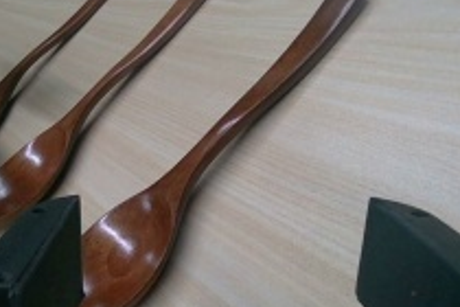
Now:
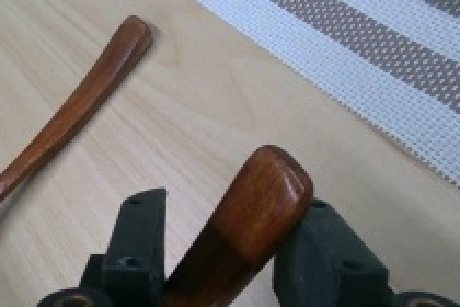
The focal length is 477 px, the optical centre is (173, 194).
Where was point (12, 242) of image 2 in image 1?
[37, 85]
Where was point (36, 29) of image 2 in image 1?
[57, 4]
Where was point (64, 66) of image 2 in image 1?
[73, 9]
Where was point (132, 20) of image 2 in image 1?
out of view
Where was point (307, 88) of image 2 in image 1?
out of view
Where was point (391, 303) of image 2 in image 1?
on the gripper
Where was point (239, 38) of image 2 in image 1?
out of view
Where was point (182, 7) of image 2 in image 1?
out of view
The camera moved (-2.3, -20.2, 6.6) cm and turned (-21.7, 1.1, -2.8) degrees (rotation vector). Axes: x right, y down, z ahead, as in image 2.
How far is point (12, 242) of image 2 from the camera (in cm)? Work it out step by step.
Match in image 1: (37, 85)
Lens distortion: small
Corrected for the turn = (37, 85) rotated by (21.7, -1.1, 2.8) degrees = (12, -145)
Shift in y = -145 − 242 = -387 px
Pixels from centre = -145 − 194 = -339 px
Depth = (focal length × move down − pixels from centre × move ahead) ÷ shift = (477 × (-20.2) − (-339) × 6.6) ÷ (-387) = (-9635.4 − (-2237.4)) ÷ (-387) = -7398 ÷ (-387) = 19.1 cm
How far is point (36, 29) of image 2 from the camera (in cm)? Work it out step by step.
Match in image 1: (57, 4)
Lens distortion: small
Corrected for the turn = (57, 4) rotated by (21.7, -1.1, 2.8) degrees = (30, -268)
Shift in y = -268 − 29 = -297 px
Pixels from centre = -268 − 194 = -462 px
Depth = (focal length × move down − pixels from centre × move ahead) ÷ shift = (477 × (-20.2) − (-462) × 6.6) ÷ (-297) = (-9635.4 − (-3049.2)) ÷ (-297) = -6586.2 ÷ (-297) = 22.2 cm
